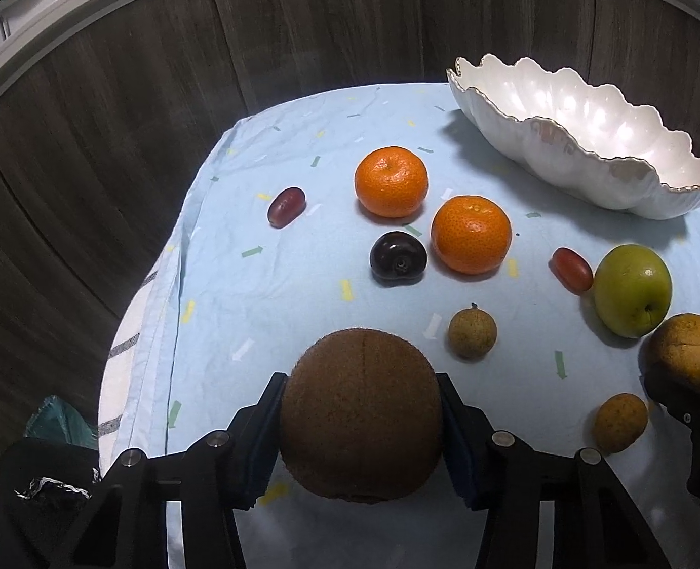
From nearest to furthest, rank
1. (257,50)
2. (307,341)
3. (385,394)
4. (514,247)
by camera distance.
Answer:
(385,394) → (307,341) → (514,247) → (257,50)

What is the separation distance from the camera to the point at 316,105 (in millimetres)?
367

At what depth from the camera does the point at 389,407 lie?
78mm

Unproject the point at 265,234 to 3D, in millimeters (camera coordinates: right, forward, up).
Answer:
(-58, 206, 34)

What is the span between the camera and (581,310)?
13.7cm

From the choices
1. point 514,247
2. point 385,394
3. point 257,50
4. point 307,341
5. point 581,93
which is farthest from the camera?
point 257,50

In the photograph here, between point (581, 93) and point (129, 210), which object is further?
point (129, 210)

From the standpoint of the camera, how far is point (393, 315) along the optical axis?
0.503 feet

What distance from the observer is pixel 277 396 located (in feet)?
0.311

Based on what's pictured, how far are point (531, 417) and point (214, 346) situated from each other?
16.0cm

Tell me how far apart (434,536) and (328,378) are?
0.078m

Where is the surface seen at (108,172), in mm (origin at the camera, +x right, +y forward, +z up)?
(-368, 345, 175)

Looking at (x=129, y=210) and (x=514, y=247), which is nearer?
(x=514, y=247)

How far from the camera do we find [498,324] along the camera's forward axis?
0.466 ft

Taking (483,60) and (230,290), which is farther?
(483,60)

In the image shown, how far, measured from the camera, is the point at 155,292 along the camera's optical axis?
18.7 centimetres

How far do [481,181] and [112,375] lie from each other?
11.86 inches

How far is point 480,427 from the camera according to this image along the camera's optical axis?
76mm

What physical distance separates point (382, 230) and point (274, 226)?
0.242ft

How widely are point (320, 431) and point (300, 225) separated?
0.155 metres

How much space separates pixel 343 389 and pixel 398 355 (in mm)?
21

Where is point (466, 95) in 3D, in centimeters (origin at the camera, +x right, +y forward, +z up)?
(8.6, 19.2, 14.5)

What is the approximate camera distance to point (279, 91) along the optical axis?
0.459m
